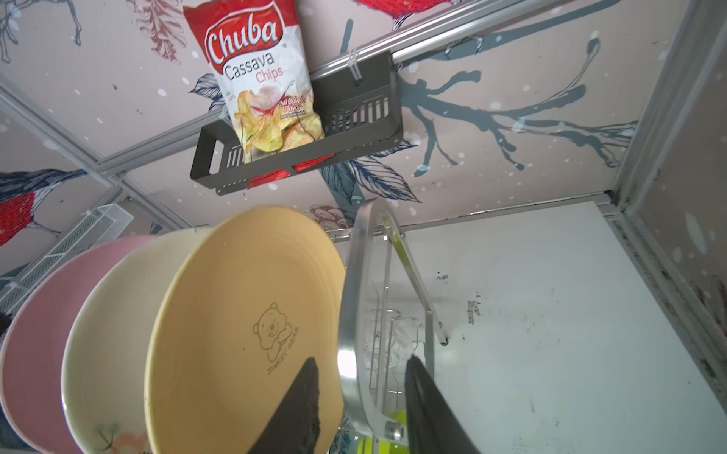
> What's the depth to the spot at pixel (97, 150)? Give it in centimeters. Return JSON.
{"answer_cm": 65.9}
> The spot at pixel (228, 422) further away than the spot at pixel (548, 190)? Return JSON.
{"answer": false}
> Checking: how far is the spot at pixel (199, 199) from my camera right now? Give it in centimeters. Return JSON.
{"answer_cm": 77.6}
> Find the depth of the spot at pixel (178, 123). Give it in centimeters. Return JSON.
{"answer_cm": 59.1}
